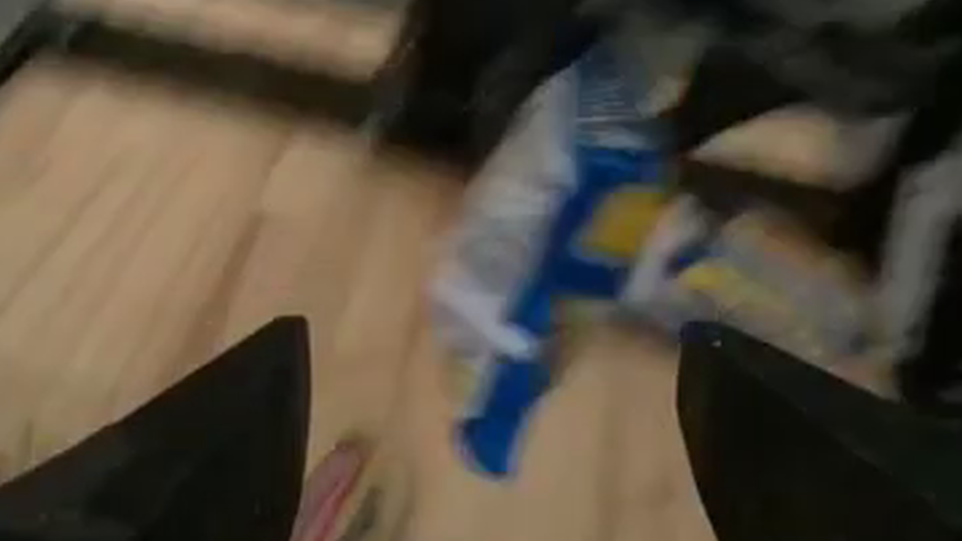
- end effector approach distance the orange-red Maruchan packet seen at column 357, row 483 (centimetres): 33
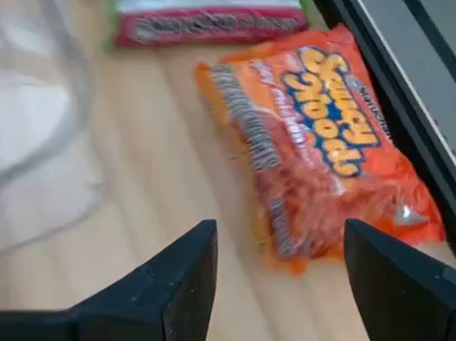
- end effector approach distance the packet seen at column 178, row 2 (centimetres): 15
